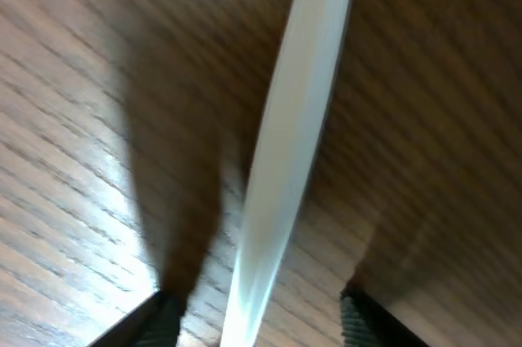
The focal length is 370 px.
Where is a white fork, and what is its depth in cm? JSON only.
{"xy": [299, 93], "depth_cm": 7.0}
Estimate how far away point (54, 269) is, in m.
0.091
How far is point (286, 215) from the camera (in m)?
0.082
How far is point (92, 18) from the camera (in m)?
0.065
